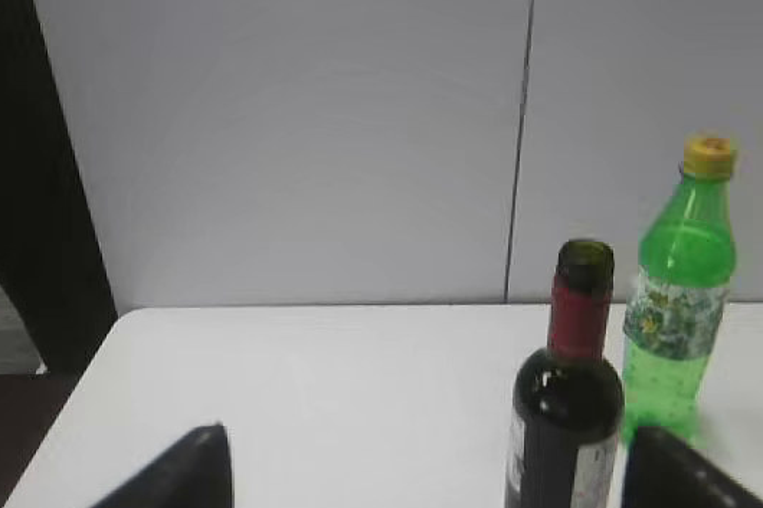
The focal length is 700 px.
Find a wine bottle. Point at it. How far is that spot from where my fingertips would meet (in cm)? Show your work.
Where the fingertips would meet: at (424, 479), depth ≈ 12.0 cm
Wine bottle: at (563, 448), depth ≈ 36.6 cm
Forward = object depth - fingertip depth = 36.6 - 12.0 = 24.6 cm
Right of the fingertips ≈ 7.6 cm
Down from the fingertips ≈ 5.0 cm
Total distance = √(forward² + right² + down²) = √(24.6² + 7.6² + 5.0²) = 26.2 cm
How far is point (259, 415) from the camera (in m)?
0.550
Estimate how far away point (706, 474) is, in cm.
9.9
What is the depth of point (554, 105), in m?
0.612
